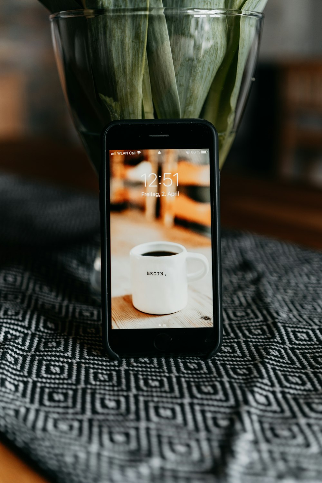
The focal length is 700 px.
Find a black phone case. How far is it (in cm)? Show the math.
Location: (213, 232)
Edge pixels: (153, 120), (167, 354)
Span in pixels = sqrt((167 - 153)**2 + (354 - 120)**2) = 234 px
True span ~ 14.0 cm
Distance from the camera = focal length * true span / span in pixels = 700 * 14.0 / 234 = 41.9 cm
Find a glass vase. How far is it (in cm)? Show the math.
Location: (156, 69)
Edge pixels: (61, 79), (256, 60)
Span in pixels = sqrt((256 - 61)**2 + (79 - 60)**2) = 196 px
True span ~ 12.2 cm
Distance from the camera = focal length * true span / span in pixels = 700 * 12.2 / 196 = 43.6 cm
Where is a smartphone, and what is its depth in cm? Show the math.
Location: (160, 239)
Edge pixels: (160, 121), (161, 355)
Span in pixels = sqrt((161 - 160)**2 + (355 - 121)**2) = 234 px
True span ~ 14.0 cm
Distance from the camera = focal length * true span / span in pixels = 700 * 14.0 / 234 = 41.9 cm
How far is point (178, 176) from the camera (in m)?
0.425
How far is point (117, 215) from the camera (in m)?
0.422
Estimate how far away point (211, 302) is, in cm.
41.6
